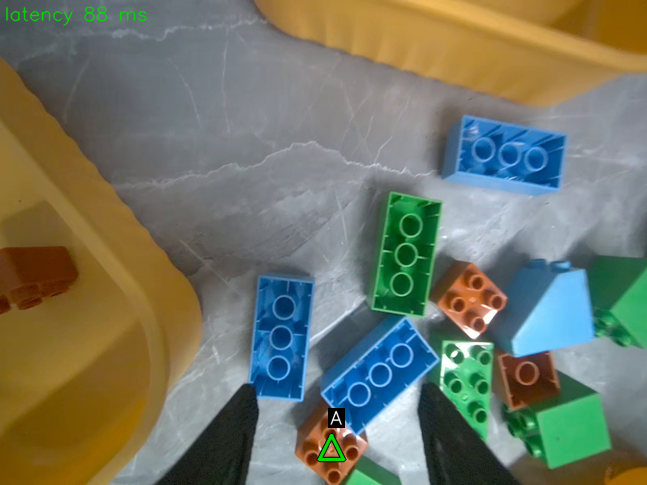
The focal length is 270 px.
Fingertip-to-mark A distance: 9.2cm.
